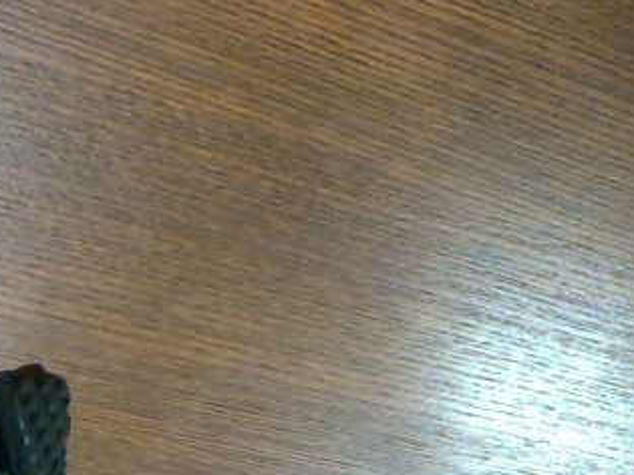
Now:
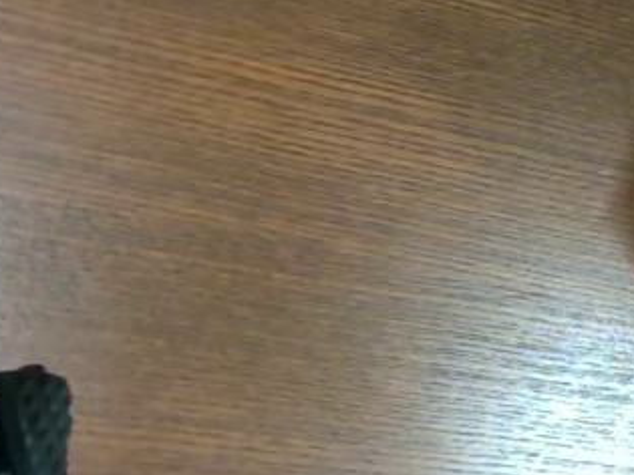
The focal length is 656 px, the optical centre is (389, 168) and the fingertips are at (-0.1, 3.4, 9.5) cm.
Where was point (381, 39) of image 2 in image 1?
out of view
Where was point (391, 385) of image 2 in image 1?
[420, 320]
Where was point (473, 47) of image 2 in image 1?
out of view
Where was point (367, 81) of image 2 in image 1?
out of view
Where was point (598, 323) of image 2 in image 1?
out of view
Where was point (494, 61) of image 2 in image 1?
out of view
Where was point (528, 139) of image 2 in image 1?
[605, 82]
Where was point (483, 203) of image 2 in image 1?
[547, 144]
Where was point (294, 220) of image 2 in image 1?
[349, 134]
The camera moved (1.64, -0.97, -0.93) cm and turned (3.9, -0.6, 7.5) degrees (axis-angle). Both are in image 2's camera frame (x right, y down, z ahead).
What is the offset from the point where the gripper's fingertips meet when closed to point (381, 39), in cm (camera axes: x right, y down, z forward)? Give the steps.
Same point in image 1: out of view, so can't triangulate
Depth by eye ≈ 16.1 cm
Right of the camera = (x - centre x) * depth / focal length = (381 - 389) * 16.1 / 656 = -0.2 cm
Down from the camera = (y - centre y) * depth / focal length = (39 - 168) * 16.1 / 656 = -3.2 cm
From the fingertips = (right, down, depth) - fingertips = (-0.2, -3.2, 16.1) - (-0.1, 3.4, 9.5) = (-0.1, -6.6, 6.6) cm
Between the fingers? no
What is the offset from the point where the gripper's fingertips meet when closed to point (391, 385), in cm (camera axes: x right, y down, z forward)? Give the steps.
Same point in image 1: (420, 320)
Lens distortion: small
Without the rotation = (420, 320) rotated by (-3.9, 0.6, -7.5) degrees = (450, 362)
Disparity in x = 450 - 391 = 59 px
Pixels from centre = 450 - 389 = 61 px
Depth = (focal length * move right - pixels from centre * move ahead) / disparity = (656 * 1.64 - 61 * (-0.93)) / 59 = (1075.84 - (-56.73)) / 59 = 1132.57 / 59 = 19.2 cm
Right of the camera = (x - centre x) * depth / focal length = (391 - 389) * 19.2 / 656 = 0.1 cm
Down from the camera = (y - centre y) * depth / focal length = (385 - 168) * 19.2 / 656 = 6.4 cm
From the fingertips = (right, down, depth) - fingertips = (0.1, 6.4, 19.2) - (-0.1, 3.4, 9.5) = (0.2, 3.0, 9.7) cm
Between the fingers? no
